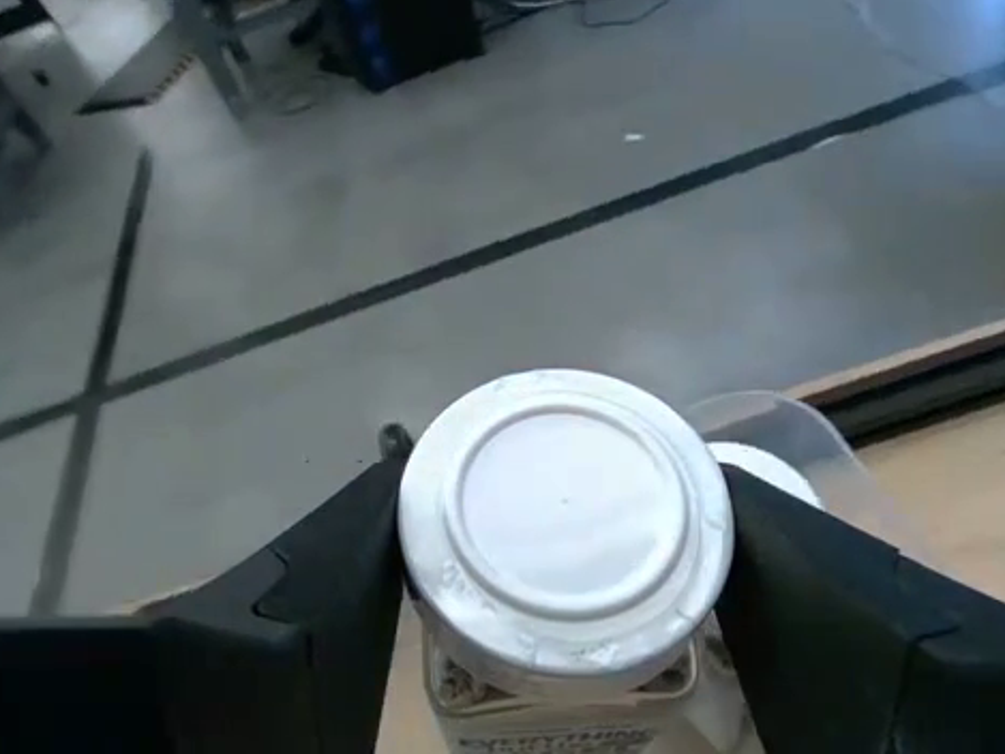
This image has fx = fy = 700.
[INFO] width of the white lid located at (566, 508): 4.3 cm
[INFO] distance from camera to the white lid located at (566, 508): 9.1 cm
